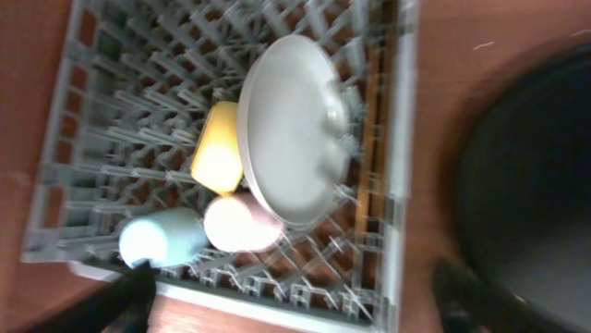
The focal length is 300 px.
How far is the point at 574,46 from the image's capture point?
33.5 cm

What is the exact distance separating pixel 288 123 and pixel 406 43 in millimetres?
141

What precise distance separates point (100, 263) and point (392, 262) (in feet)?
1.436

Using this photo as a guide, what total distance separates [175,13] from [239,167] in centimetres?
31.5

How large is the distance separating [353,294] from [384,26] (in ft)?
1.115

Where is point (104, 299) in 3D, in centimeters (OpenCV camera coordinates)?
(-4.4, 3.0, 6.8)

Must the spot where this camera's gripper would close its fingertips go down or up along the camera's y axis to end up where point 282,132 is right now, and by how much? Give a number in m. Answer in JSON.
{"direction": "up", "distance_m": 0.069}

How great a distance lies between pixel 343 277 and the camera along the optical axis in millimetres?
369

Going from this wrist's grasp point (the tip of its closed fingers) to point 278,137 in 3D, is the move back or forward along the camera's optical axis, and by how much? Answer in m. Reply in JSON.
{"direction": "forward", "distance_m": 0.209}

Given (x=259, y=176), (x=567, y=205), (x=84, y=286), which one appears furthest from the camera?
(x=84, y=286)

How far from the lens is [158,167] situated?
0.464 metres

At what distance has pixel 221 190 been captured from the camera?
338 mm

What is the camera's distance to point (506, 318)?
60 mm

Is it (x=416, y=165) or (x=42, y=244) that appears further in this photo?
(x=42, y=244)

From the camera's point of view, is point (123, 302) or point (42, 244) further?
point (42, 244)

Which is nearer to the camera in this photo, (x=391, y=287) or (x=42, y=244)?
(x=391, y=287)

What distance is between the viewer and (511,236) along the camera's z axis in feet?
1.073

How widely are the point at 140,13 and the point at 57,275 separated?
1.557ft

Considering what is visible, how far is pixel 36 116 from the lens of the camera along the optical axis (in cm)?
56.0

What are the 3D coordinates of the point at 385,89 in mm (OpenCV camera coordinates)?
(112, -97, 375)

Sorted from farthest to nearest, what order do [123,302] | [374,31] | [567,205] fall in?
[374,31], [567,205], [123,302]

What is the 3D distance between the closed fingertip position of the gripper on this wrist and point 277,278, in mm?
314

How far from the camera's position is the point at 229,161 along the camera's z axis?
1.061 ft

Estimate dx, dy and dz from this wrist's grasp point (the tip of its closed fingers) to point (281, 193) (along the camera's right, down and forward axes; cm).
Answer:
(-1.4, -0.7, 20.3)

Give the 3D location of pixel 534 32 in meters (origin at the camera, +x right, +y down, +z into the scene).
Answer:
(0.280, -0.158, 0.349)

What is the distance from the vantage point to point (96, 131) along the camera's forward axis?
1.571ft

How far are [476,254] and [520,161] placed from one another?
0.115 meters
